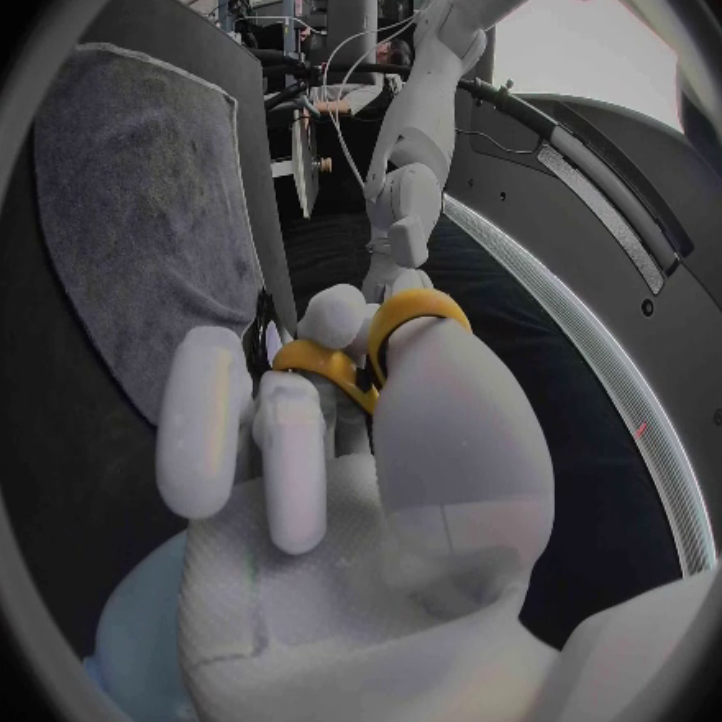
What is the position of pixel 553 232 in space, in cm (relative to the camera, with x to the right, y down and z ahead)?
(136.7, -72.3, 110.0)

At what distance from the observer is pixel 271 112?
3.112 ft

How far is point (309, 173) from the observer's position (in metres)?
1.19

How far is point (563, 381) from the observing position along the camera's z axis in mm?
969

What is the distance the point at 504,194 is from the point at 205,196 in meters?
2.20

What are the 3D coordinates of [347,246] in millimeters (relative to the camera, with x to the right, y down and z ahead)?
(-123, -784, 1803)

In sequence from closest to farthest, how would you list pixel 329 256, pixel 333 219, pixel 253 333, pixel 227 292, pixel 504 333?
1. pixel 227 292
2. pixel 253 333
3. pixel 504 333
4. pixel 329 256
5. pixel 333 219

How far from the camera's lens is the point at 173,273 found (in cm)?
15.7

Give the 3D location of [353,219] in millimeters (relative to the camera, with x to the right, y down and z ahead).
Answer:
(-90, -1276, 2291)

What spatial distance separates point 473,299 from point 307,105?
1404 millimetres

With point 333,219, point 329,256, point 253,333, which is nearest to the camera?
point 253,333

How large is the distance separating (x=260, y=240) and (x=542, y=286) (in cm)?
185.7

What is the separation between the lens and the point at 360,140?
2.02 metres

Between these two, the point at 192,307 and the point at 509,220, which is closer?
the point at 192,307

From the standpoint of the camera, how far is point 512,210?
145.6cm

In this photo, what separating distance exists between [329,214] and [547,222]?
2.25m

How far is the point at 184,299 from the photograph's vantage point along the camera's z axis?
0.579 ft

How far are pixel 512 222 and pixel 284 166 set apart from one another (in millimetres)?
1815

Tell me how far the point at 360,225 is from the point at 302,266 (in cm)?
90.0

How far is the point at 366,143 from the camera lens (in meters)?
2.05

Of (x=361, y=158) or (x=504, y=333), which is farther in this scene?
(x=361, y=158)

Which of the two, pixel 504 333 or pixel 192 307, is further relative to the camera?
pixel 504 333

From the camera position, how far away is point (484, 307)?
1354 mm
